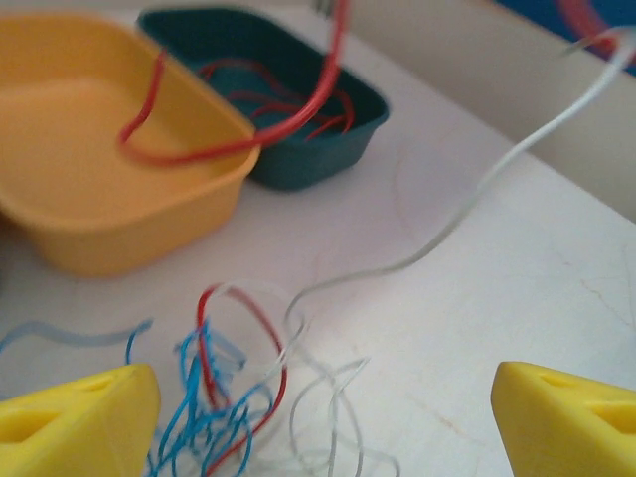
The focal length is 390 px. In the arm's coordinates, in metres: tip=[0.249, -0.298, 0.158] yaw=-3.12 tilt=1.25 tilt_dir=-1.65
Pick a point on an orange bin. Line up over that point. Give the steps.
Orange bin: at (67, 119)
Going straight down, the gripper lands: below the picture
Offset right in the picture ≈ -0.192 m
Offset up in the picture ≈ 0.266 m
Picture right, in the arm's axes = (cos(yaw), sin(yaw)) = (cos(-3.12), sin(-3.12)) = (-1.000, -0.022)
Picture up, in the arm's axes = (-sin(yaw), cos(yaw)) = (0.022, -1.000)
Move = offset right × picture right + offset up × picture up = -0.192 × (-1.000, -0.022) + 0.266 × (0.022, -1.000) = (0.198, -0.262) m
New position = tip + move = (0.249, -0.298) + (0.198, -0.262) = (0.447, -0.560) m
Length of the move = √(0.198² + (-0.262)²) = 0.328 m
Lined up before moving (within 0.02 m)? 0.328 ≥ 0.02, so no
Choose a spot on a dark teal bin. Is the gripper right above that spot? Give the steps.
Dark teal bin: at (200, 37)
Going straight down, the gripper lands: below the picture
Offset right in the picture ≈ -0.115 m
Offset up in the picture ≈ 0.423 m
Picture right, in the arm's axes = (cos(yaw), sin(yaw)) = (cos(-3.12), sin(-3.12)) = (-1.000, -0.022)
Picture up, in the arm's axes = (-sin(yaw), cos(yaw)) = (0.022, -1.000)
Move = offset right × picture right + offset up × picture up = -0.115 × (-1.000, -0.022) + 0.423 × (0.022, -1.000) = (0.124, -0.420) m
New position = tip + move = (0.249, -0.298) + (0.124, -0.420) = (0.373, -0.718) m
Length of the move = √(0.124² + (-0.420)²) = 0.438 m
Lined up (within 0.02 m)? 0.438 ≥ 0.02, so no
